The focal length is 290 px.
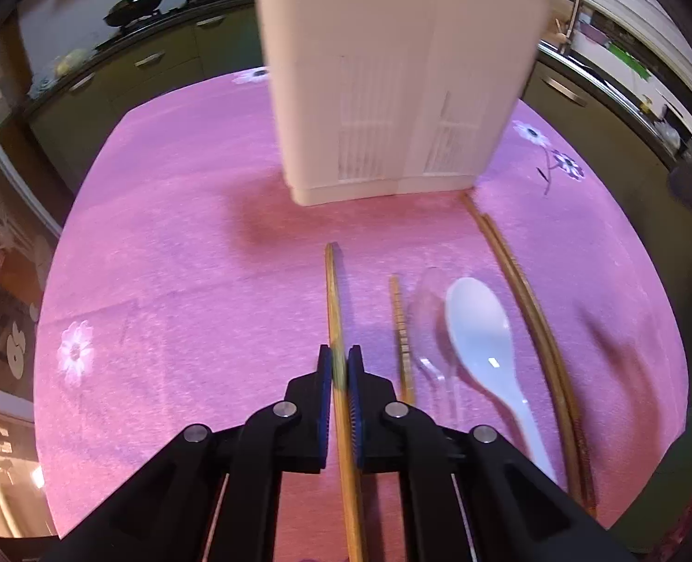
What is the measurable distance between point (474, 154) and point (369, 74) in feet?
0.299

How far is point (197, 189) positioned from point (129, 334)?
113 mm

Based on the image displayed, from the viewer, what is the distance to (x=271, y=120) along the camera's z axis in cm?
22.7

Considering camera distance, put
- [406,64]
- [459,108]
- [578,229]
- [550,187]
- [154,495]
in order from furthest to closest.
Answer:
[550,187] > [578,229] > [459,108] > [406,64] > [154,495]

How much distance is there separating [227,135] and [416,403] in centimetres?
25.2

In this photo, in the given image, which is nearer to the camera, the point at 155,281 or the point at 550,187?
the point at 155,281

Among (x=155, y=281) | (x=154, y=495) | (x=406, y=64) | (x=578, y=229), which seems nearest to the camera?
(x=154, y=495)

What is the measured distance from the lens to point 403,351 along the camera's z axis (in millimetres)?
133

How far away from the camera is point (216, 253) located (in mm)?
155

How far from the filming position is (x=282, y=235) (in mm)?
163

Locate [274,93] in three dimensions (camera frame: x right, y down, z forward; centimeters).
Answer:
(-3.2, -8.5, 10.6)

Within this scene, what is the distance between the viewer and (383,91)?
4.30 inches

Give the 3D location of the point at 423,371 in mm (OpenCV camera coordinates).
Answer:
(37, 43, 129)

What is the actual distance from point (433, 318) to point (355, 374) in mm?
62

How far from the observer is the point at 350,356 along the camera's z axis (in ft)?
0.365

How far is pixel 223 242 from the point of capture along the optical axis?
15.9cm

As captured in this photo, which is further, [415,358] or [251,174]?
[251,174]

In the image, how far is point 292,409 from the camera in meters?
0.078

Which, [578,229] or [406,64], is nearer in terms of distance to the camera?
[406,64]

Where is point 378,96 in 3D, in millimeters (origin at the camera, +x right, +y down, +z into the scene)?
(16, -85, 111)

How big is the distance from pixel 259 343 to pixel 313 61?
5.12 inches

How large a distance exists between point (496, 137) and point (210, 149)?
0.716 feet

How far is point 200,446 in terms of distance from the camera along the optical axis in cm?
5.8
